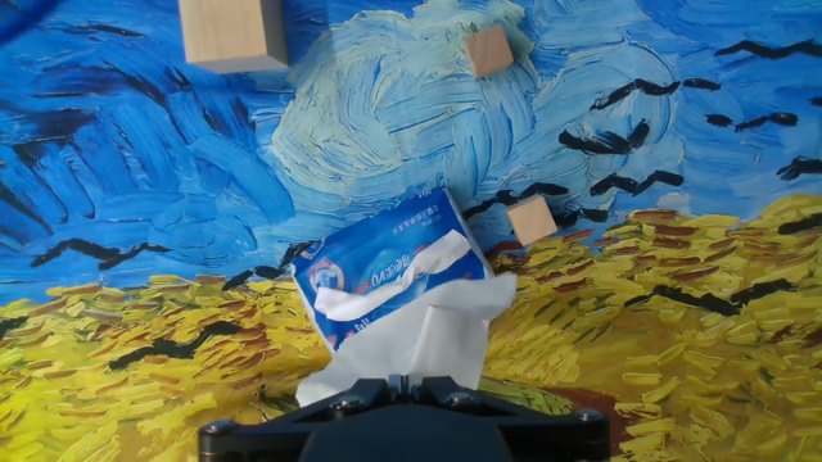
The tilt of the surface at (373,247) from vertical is 62°.
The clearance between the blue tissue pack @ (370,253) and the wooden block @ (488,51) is 8.8 cm.
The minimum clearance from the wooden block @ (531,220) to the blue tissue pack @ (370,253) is 3.1 cm.
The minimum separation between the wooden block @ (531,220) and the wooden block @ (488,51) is 9.9 cm.
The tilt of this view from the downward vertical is 7°.
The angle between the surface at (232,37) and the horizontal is 1°.
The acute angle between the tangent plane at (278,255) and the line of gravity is 90°.
